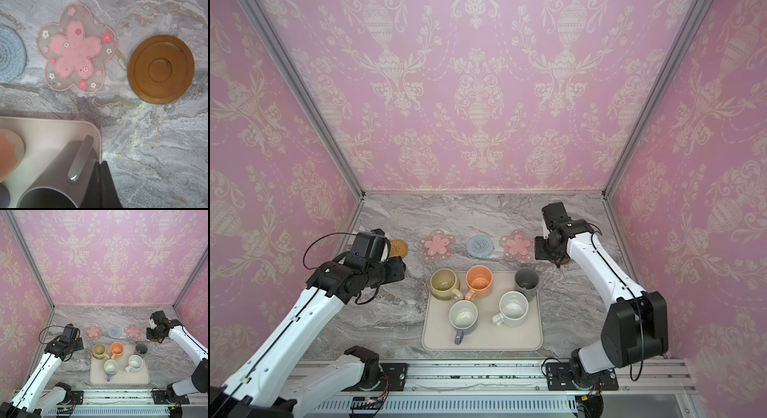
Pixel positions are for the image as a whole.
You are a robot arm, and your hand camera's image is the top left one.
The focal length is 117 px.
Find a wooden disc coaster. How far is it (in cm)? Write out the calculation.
Position in the image: (160, 69)
Endpoints: (137, 46), (184, 92)
Apparent size = sqrt((184 - 137)**2 + (92 - 46)**2) = 66 px
True size ~ 10.9 cm
Depth = focal length * true size / apparent size = 117 * 10.9 / 66 = 19.3 cm
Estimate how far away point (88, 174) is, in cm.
16.0
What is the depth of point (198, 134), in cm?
21.4
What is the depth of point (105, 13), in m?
0.21
